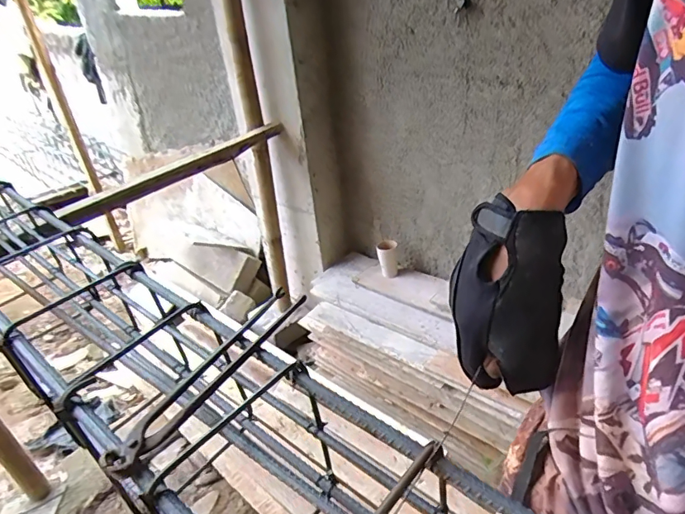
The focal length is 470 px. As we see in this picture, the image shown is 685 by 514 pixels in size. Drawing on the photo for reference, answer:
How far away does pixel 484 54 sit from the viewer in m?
1.248

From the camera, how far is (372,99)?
155.8 centimetres

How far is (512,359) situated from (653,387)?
0.101 m

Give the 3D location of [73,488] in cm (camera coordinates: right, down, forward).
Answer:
(-84.5, 73.3, 156.9)

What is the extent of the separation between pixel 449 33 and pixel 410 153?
392 mm

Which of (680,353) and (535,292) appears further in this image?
(535,292)

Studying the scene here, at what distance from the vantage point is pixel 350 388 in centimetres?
166.7

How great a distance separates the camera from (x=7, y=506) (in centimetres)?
155.3

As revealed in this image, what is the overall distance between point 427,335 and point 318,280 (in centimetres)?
51.1

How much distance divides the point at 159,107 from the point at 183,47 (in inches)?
22.49

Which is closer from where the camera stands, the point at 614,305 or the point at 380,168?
the point at 614,305

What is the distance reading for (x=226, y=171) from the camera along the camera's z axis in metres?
2.407

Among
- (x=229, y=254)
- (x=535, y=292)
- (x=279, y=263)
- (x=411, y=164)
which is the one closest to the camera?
(x=535, y=292)

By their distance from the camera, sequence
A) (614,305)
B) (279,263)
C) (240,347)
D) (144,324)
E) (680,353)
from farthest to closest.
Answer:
(279,263) → (144,324) → (240,347) → (614,305) → (680,353)

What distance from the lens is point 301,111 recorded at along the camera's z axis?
1.587 metres

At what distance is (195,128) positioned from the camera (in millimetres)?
2394

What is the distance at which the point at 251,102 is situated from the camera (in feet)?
5.263

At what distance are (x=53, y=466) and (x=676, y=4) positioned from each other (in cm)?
202.7

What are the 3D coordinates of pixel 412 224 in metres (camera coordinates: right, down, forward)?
(0.253, -0.117, 1.664)

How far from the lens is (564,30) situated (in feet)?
3.575

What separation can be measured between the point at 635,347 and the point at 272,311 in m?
1.732

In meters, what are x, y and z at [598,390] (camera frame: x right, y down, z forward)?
(0.164, 0.086, 0.285)

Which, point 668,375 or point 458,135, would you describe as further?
point 458,135
